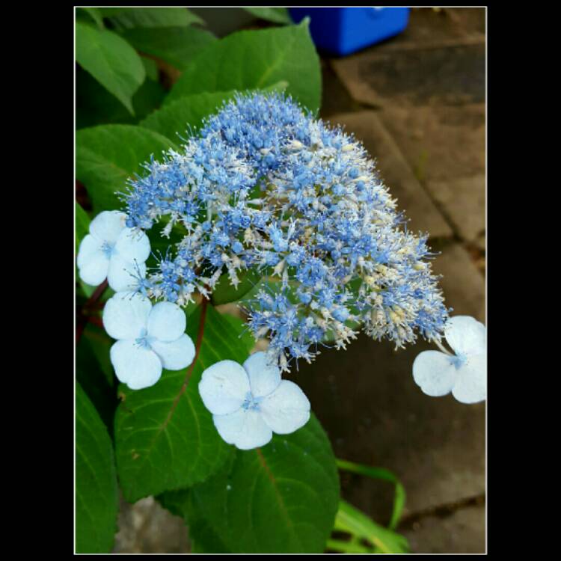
camera distance: the point at column 170, row 11 less than the green leaf located at column 173, row 420?
no
does the camera sit more than 1000 mm from the point at column 87, row 414
no
Q: distance between the green leaf located at column 173, row 420 and the lacecap hydrangea bloom located at column 287, row 230?
About 88 mm apart.
What's the camera depth reading for the lacecap hydrangea bloom located at column 287, row 230?
Looks like 362 mm.
Where along the depth axis is the point at column 204, row 184, counting from the camera?
Maybe 358 mm.
What's the distance to the point at column 473, row 338 from the camera position?
Around 373 mm.
